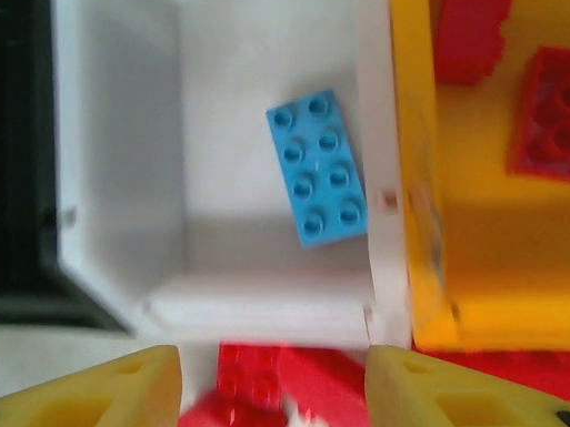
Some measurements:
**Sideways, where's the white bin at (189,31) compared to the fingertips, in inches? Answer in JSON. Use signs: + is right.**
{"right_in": -1.7}

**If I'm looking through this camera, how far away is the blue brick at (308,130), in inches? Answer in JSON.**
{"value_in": 7.5}

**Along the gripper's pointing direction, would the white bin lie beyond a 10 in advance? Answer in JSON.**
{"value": false}

